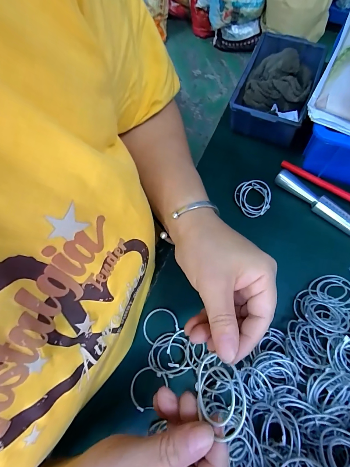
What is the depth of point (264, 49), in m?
0.305
